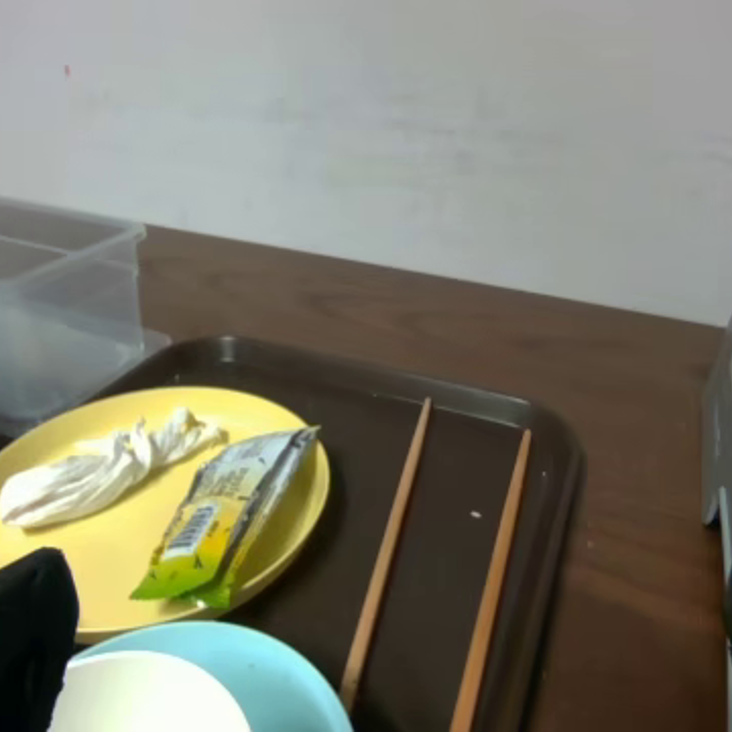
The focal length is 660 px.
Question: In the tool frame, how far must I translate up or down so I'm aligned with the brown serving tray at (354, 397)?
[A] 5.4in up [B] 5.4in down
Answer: [B] 5.4in down

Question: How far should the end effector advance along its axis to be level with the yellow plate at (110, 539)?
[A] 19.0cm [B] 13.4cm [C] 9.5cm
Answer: [A] 19.0cm

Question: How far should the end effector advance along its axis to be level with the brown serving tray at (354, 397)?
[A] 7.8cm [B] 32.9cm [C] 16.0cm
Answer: [B] 32.9cm

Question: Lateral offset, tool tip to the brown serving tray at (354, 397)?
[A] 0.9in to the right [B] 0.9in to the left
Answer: [B] 0.9in to the left

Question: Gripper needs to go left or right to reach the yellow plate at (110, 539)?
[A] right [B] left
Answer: [B] left

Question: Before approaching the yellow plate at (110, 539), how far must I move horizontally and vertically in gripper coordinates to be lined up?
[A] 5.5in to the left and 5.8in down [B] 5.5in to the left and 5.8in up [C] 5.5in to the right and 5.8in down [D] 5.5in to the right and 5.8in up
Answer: [A] 5.5in to the left and 5.8in down

